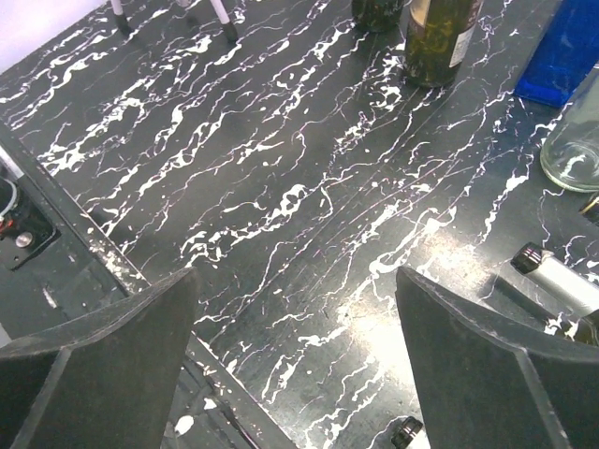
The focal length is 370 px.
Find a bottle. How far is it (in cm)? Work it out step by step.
Location: (442, 23)
Edges: (406, 38), (467, 44)
Size in pixels = sqrt((467 - 406)^2 + (44 - 38)^2) = 61 px
True size ≈ 6.9 cm
Depth = focal length * true size / size in pixels = 370 * 6.9 / 61 = 41.9 cm
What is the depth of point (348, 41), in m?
0.532
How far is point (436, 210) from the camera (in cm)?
40.5
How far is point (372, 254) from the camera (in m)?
0.392
